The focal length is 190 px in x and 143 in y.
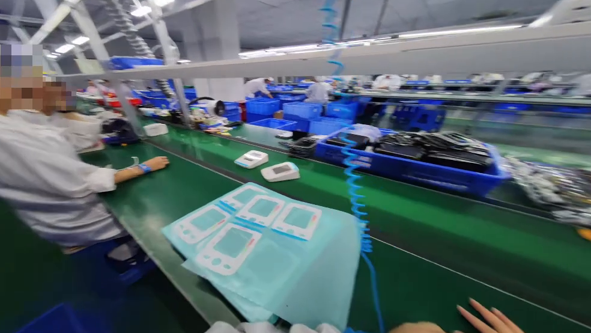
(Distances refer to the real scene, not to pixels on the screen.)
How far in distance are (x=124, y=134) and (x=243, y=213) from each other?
1.106 meters

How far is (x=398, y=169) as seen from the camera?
29.47 inches

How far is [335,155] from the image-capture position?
0.871 meters

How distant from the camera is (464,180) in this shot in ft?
2.295

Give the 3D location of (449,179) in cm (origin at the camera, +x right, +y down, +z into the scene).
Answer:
(49.6, 5.5, 70.9)

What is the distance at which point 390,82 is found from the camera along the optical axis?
4208 mm

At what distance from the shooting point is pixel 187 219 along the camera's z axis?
44.8 cm

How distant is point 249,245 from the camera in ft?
1.258

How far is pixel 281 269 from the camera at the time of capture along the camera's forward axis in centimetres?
34.6

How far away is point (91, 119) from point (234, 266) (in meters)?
1.019

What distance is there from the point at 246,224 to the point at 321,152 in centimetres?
56.6

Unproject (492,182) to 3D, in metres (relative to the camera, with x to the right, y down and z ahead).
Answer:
(0.600, 0.064, 0.693)

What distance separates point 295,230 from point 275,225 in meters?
0.047

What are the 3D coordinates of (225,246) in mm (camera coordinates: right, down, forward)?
(-141, 214, 377)

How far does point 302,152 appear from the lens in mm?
925

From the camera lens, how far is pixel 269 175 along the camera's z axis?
0.717 metres
